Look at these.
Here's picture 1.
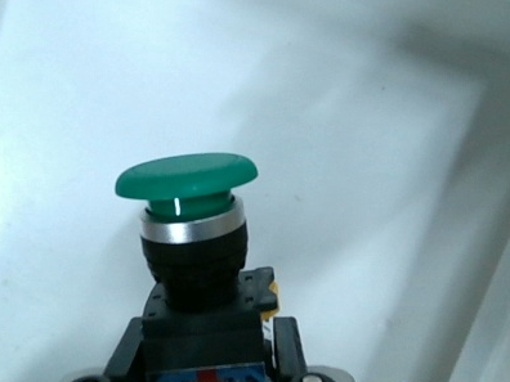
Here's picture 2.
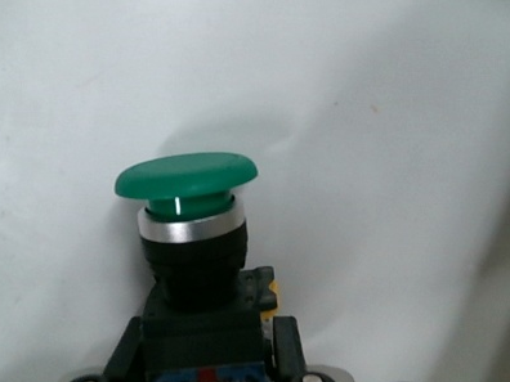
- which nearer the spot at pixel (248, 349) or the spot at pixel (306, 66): the spot at pixel (248, 349)
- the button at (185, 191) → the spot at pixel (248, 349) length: 2in
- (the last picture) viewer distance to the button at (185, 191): 5in
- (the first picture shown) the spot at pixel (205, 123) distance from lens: 8in
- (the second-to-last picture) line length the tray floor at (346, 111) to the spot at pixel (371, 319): 4in
